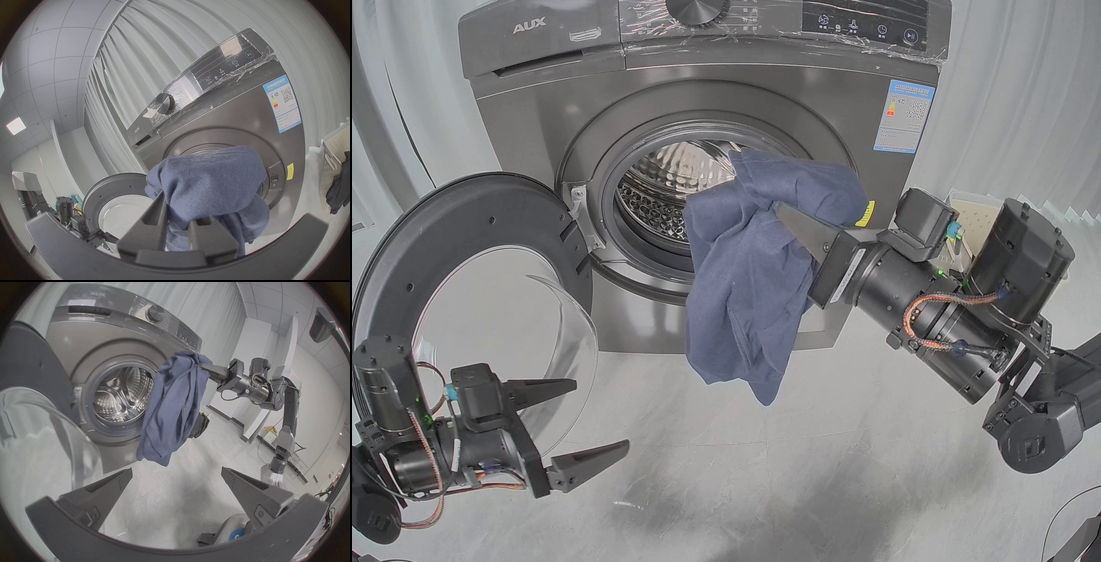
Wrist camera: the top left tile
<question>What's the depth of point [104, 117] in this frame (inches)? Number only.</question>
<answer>56.2</answer>
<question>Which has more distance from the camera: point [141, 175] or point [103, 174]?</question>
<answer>point [103, 174]</answer>
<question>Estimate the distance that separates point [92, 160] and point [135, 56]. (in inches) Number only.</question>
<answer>167.1</answer>
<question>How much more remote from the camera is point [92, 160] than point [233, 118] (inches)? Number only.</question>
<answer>116.0</answer>
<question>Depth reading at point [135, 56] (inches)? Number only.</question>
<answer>32.8</answer>
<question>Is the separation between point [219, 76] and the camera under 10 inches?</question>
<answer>Yes.</answer>
